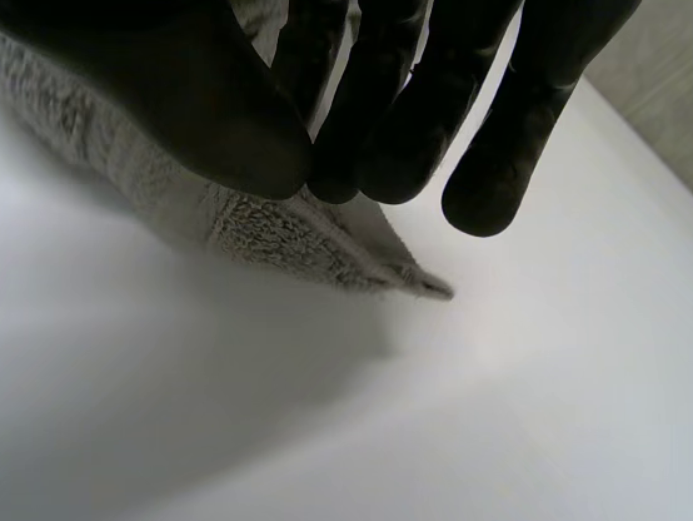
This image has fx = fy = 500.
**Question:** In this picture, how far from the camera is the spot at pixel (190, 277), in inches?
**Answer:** 5.4

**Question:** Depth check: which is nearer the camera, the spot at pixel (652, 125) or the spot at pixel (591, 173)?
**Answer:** spot at pixel (591, 173)

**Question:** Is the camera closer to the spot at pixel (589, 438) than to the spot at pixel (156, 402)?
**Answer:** no

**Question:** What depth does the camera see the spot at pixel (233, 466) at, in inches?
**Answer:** 4.5

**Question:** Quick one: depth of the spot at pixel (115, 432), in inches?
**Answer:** 4.2

